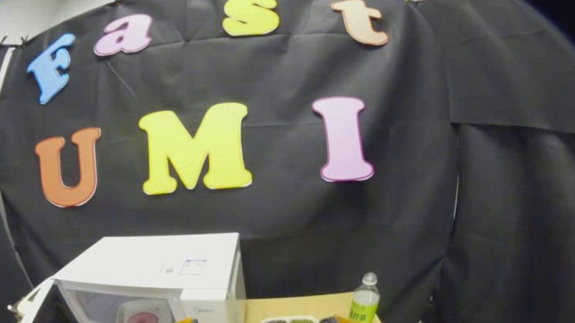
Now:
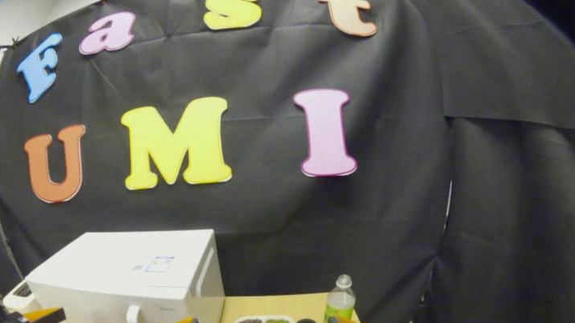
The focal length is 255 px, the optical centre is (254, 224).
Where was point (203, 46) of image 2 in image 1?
[223, 52]
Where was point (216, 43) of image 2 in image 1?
[235, 49]
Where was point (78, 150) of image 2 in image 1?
[93, 154]
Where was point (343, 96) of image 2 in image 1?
[360, 103]
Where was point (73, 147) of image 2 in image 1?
[87, 150]
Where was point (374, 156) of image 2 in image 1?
[388, 161]
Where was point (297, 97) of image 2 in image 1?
[315, 104]
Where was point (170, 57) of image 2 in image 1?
[190, 61]
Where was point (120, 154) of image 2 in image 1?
[138, 158]
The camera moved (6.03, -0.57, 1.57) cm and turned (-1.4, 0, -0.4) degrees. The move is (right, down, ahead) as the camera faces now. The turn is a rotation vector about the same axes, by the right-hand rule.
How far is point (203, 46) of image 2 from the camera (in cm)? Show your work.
Match in image 1: (223, 52)
Lens distortion: too large to triangulate
Estimated depth ≈ 58.1 cm
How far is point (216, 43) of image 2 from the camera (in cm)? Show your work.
Match in image 1: (235, 49)
Lens distortion: too large to triangulate
Estimated depth ≈ 57.7 cm
